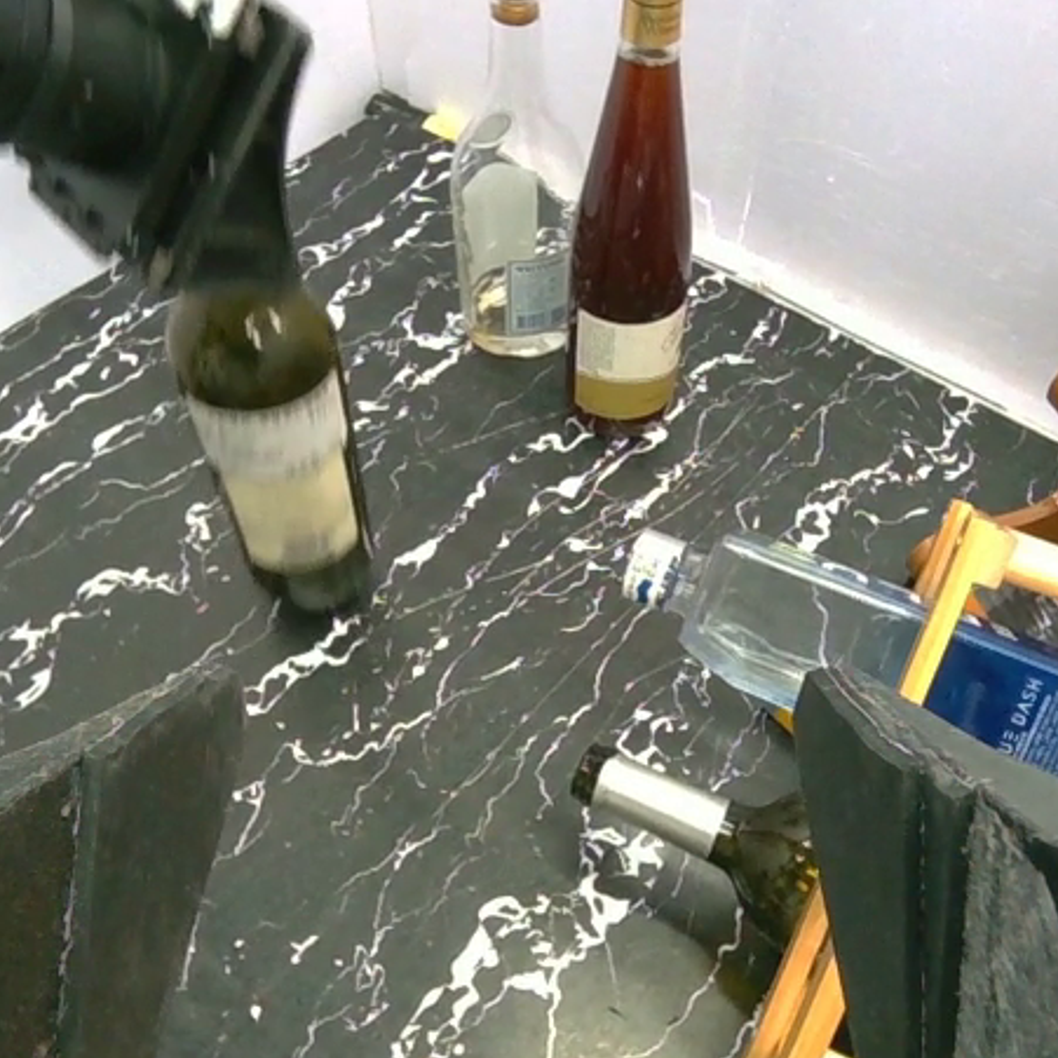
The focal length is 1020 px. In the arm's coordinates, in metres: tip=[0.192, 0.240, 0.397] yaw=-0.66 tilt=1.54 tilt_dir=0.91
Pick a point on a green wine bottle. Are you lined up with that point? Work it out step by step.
Green wine bottle: pixel (252, 341)
Going straight down, the gripper lands: below the image
Offset right in the image ≈ -0.119 m
Offset up in the image ≈ 0.249 m
Image right, in the arm's axes = (cos(yaw), sin(yaw)) = (cos(-0.66), sin(-0.66)) = (0.790, -0.613)
Image up, in the arm's axes = (-sin(yaw), cos(yaw)) = (0.613, 0.790)
Move = offset right × image right + offset up × image up = -0.119 × (0.790, -0.613) + 0.249 × (0.613, 0.790) = (0.059, 0.270) m
Goal = tip + move = (0.192, 0.240) + (0.059, 0.270) = (0.251, 0.510) m
Distance to move = √(0.059² + 0.270²) = 0.276 m
Lined up (within 0.02 m)? 0.276 ≥ 0.02, so no
